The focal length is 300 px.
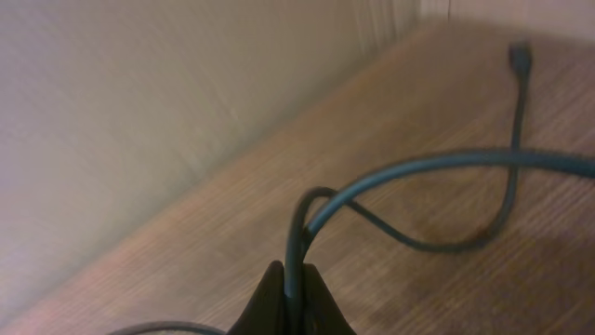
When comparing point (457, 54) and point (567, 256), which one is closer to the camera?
point (567, 256)

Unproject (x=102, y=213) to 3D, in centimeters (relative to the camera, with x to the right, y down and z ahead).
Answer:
(-16.3, 4.0, 25.4)

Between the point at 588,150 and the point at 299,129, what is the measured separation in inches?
7.77

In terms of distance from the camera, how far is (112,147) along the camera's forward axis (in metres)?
0.23

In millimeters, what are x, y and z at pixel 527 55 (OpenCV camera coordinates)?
(185, -88, 237)

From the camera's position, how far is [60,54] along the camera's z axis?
7.41 inches

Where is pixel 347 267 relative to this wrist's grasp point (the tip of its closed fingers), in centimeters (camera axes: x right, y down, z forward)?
(3.2, 2.6, 8.6)

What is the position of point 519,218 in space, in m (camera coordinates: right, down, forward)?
(0.123, 0.028, 0.164)

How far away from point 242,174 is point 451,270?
6.88 inches

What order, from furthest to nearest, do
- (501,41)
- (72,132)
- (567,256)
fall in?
(501,41) > (72,132) > (567,256)

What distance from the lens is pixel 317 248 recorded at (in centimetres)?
19.5

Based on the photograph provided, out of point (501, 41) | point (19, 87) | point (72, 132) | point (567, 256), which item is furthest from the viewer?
point (501, 41)

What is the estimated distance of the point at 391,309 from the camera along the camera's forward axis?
157 mm

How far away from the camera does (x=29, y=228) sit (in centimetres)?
23.1

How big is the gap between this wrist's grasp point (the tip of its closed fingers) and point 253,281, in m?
0.11

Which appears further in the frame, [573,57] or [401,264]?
[573,57]

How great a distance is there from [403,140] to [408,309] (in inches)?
4.74

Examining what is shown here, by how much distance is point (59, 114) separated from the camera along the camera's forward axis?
0.20 metres

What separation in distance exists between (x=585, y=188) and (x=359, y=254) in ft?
0.41

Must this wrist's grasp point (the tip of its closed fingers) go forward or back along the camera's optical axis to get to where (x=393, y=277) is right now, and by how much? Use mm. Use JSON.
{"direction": "forward", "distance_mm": 72}

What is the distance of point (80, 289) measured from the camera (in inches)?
9.66

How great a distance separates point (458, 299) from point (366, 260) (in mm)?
50

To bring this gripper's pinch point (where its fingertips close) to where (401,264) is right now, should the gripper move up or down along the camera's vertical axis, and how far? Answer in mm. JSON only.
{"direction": "down", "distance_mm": 21}

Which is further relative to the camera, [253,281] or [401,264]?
[253,281]

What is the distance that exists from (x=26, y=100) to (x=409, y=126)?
10.43 inches

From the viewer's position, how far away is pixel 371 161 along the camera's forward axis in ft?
0.74

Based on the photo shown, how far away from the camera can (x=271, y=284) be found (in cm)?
7.6
